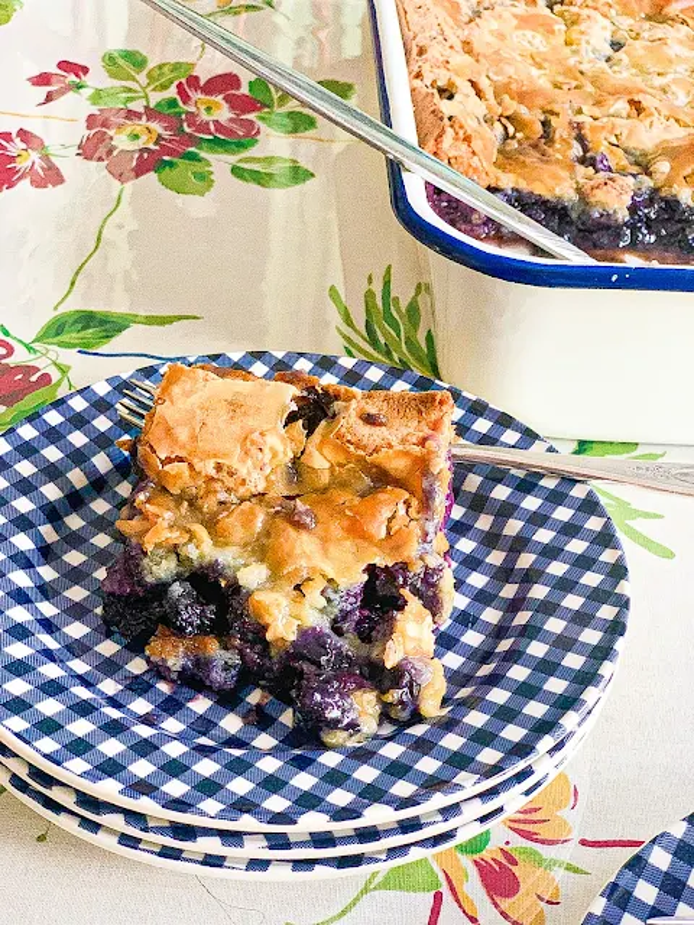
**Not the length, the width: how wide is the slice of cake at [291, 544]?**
About 9.5cm

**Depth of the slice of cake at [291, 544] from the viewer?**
About 50.0cm

